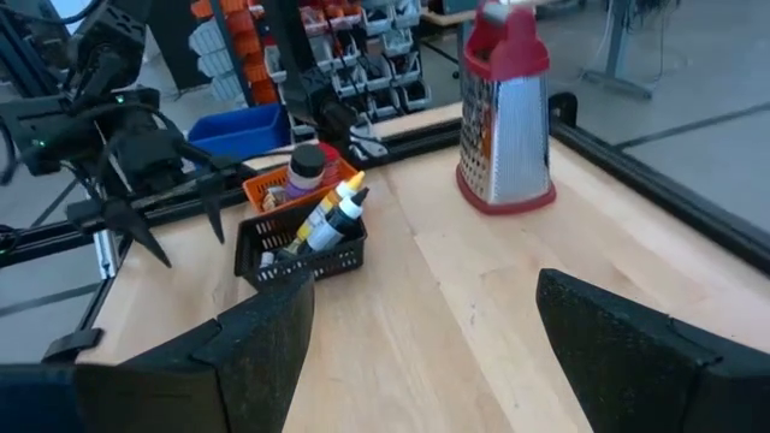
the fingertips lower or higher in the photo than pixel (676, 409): Higher.
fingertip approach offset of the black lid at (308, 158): 0.423 metres.
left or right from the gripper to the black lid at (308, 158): Left.
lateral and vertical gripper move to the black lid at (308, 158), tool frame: Left by 0.116 metres; down by 0.052 metres.
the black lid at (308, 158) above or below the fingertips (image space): Above.
